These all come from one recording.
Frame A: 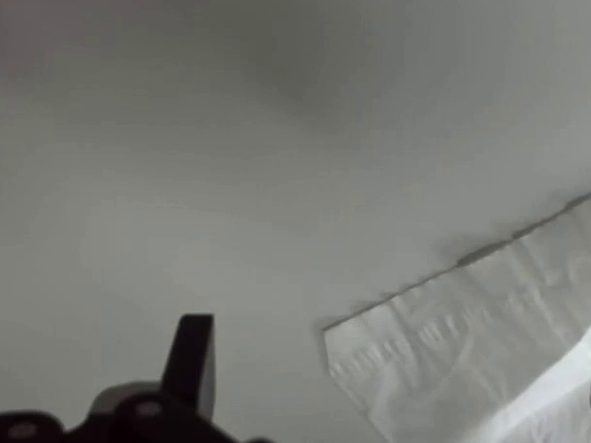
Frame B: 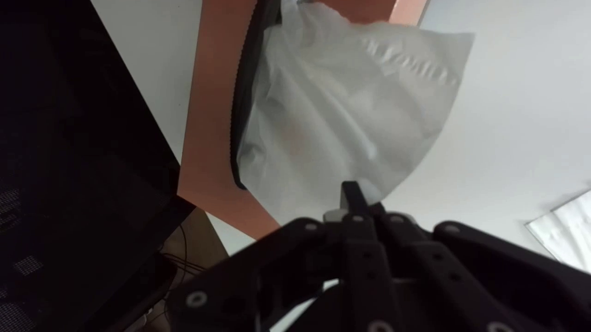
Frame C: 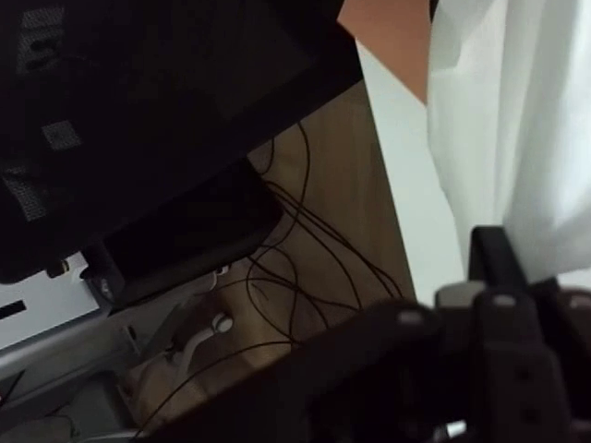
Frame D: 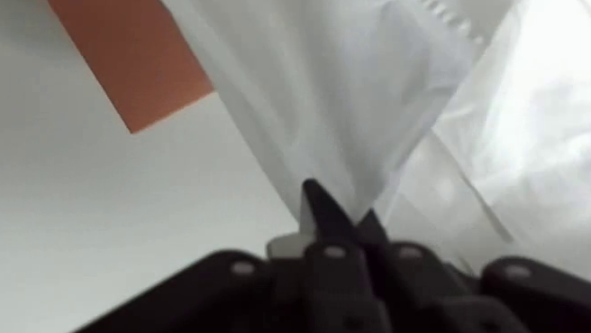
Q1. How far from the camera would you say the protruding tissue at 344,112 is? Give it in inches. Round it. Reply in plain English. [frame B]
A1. The estimated depth of the protruding tissue at 344,112 from the camera is 6 inches.

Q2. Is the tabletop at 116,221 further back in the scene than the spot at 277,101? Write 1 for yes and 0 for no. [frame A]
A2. 1

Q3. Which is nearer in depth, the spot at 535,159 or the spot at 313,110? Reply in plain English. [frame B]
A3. Between the spot at 535,159 and the spot at 313,110, the lens is nearest to the spot at 313,110.

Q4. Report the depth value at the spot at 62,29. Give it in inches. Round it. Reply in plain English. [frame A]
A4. The distance from the camera to the spot at 62,29 is 10 inches.

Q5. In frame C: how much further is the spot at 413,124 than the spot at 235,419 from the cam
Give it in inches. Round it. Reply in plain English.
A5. The extra depth of the spot at 413,124 over the spot at 235,419 is 16 inches.

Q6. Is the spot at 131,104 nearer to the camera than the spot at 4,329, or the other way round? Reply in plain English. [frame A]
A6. From the camera's viewpoint, the closer of the spot at 4,329 and the spot at 131,104 is the spot at 131,104.

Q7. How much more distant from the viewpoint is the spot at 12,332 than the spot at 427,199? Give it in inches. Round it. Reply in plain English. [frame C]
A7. How much farther the spot at 12,332 is than the spot at 427,199 from the camera: 51 inches.

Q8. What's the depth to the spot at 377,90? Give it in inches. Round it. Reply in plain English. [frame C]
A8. The camera is separated from the spot at 377,90 by 20 inches.

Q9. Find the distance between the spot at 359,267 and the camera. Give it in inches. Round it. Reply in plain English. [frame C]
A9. The spot at 359,267 has a depth from the camera of 70 inches.

